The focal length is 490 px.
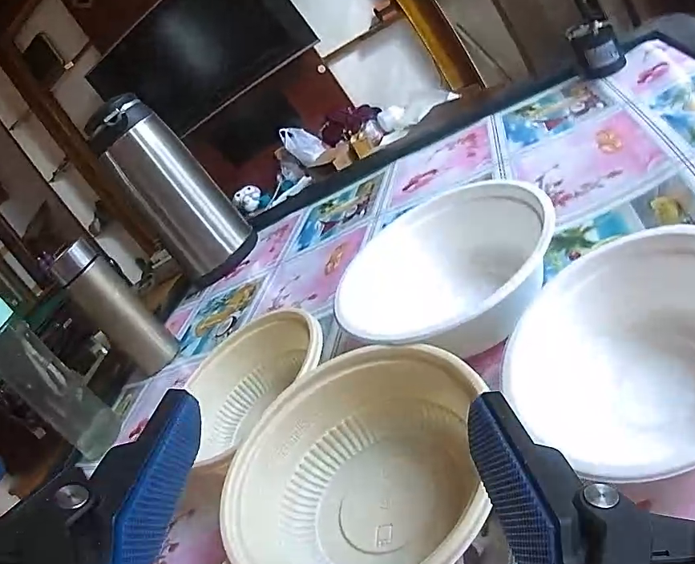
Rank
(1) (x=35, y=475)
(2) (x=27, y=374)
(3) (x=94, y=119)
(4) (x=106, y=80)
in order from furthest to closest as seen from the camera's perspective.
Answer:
1. (4) (x=106, y=80)
2. (1) (x=35, y=475)
3. (3) (x=94, y=119)
4. (2) (x=27, y=374)

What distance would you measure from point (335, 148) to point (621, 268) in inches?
88.74

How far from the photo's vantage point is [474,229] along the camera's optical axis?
346 mm

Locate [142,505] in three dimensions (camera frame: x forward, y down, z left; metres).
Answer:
(0.078, 0.041, 0.037)

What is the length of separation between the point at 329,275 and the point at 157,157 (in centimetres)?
33.7

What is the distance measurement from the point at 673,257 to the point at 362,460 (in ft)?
0.65

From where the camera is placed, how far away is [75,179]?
2.98 meters

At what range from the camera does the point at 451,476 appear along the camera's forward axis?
0.766ft

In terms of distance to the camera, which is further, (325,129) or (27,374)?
(325,129)

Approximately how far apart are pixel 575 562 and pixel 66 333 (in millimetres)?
2099

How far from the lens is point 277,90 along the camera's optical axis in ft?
8.12

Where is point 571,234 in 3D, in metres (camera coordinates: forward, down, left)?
(0.326, -0.033, -0.161)

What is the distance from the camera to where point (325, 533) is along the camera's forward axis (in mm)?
243

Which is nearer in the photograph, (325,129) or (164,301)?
(164,301)

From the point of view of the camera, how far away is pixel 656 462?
13.3 cm

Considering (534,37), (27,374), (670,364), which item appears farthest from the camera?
(534,37)

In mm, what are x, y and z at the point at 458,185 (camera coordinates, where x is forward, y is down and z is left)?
(495, -99, -115)

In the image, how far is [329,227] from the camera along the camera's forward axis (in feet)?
2.01

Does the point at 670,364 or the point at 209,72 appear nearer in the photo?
the point at 670,364

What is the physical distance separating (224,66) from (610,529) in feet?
8.69

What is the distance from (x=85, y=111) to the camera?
2.71 m

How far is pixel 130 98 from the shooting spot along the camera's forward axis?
2.028ft

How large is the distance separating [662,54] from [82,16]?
3.02 m
